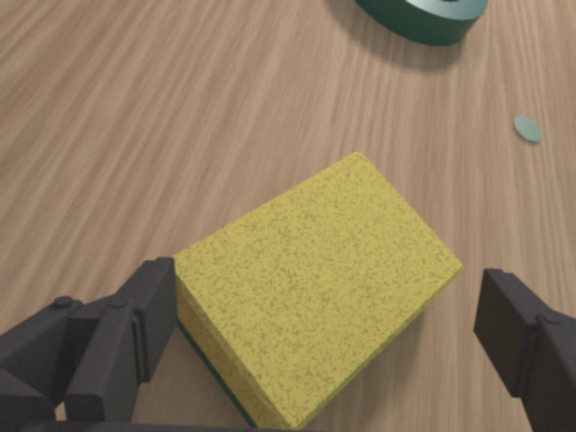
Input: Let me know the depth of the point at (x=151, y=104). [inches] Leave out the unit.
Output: 9.6
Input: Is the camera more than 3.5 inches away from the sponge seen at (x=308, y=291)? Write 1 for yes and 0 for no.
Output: 1
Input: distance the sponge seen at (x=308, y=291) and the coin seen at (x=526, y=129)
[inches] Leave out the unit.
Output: 9.3
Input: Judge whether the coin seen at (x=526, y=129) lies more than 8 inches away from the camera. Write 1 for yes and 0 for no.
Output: 1
